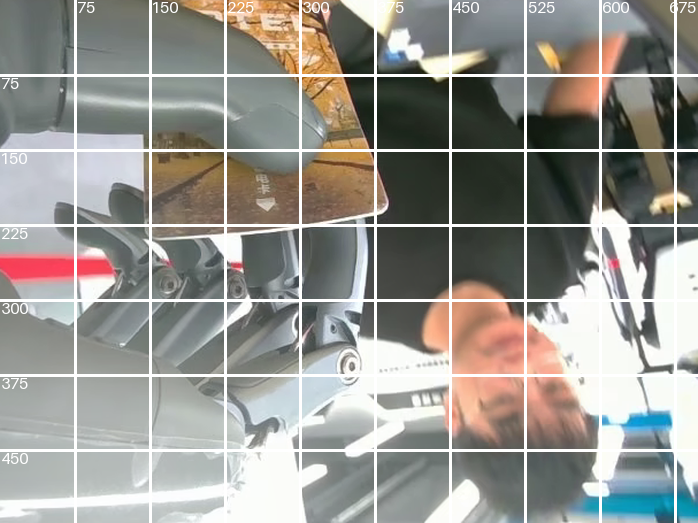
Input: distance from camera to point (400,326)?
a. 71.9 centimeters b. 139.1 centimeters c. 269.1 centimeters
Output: a. 71.9 centimeters
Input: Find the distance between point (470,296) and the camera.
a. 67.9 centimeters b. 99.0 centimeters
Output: a. 67.9 centimeters
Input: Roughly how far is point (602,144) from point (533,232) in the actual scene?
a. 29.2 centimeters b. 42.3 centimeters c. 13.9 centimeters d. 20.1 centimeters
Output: d. 20.1 centimeters
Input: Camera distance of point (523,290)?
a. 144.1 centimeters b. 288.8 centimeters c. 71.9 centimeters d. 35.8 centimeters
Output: c. 71.9 centimeters
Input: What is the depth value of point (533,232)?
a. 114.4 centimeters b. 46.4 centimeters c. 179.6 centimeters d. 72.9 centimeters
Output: d. 72.9 centimeters
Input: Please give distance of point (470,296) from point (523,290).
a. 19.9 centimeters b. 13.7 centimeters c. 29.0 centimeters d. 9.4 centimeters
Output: d. 9.4 centimeters
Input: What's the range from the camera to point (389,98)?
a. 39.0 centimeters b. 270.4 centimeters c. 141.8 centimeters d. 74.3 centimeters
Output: d. 74.3 centimeters
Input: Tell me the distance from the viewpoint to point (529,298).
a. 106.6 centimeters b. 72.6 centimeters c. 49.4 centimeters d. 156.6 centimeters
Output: b. 72.6 centimeters
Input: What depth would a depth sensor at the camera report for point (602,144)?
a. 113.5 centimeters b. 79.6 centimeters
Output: b. 79.6 centimeters
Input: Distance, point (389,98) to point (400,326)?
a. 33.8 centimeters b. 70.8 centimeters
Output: a. 33.8 centimeters
